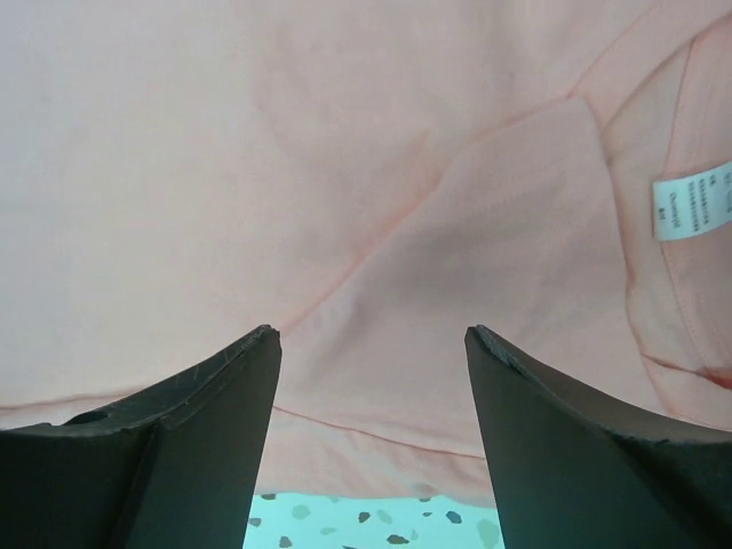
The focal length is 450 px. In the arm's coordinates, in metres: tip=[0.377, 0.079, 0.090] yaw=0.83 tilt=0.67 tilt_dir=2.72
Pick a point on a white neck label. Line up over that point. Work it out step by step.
White neck label: pixel (692, 205)
Spot straight below the gripper: (410, 279)
Gap right in the picture ≈ 0.119 m
Gap up in the picture ≈ 0.041 m
Picture right, in the arm's axes = (cos(yaw), sin(yaw)) = (cos(0.83), sin(0.83)) = (0.675, 0.738)
Picture up, in the arm's axes = (-sin(yaw), cos(yaw)) = (-0.738, 0.675)
Move = gap right · picture right + gap up · picture up = 0.119 · (0.675, 0.738) + 0.041 · (-0.738, 0.675) = (0.050, 0.115) m
Goal = tip + move = (0.377, 0.079) + (0.050, 0.115) = (0.427, 0.194) m
Length of the move = √(0.050² + 0.115²) = 0.125 m
Lined up before the move (within 0.02 m)? 0.125 ≥ 0.02, so no
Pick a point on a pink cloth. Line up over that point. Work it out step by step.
Pink cloth: pixel (372, 177)
Spot straight below the gripper: (410, 279)
Gap right in the picture ≈ -0.019 m
Gap up in the picture ≈ 0.049 m
Picture right, in the arm's axes = (cos(yaw), sin(yaw)) = (cos(0.83), sin(0.83)) = (0.675, 0.738)
Picture up, in the arm's axes = (-sin(yaw), cos(yaw)) = (-0.738, 0.675)
Move = gap right · picture right + gap up · picture up = -0.019 · (0.675, 0.738) + 0.049 · (-0.738, 0.675) = (-0.049, 0.019) m
Goal = tip + move = (0.377, 0.079) + (-0.049, 0.019) = (0.328, 0.098) m
Length of the move = √((-0.049)² + 0.019²) = 0.053 m
Lined up before the move (within 0.02 m)? 0.053 ≥ 0.02, so no
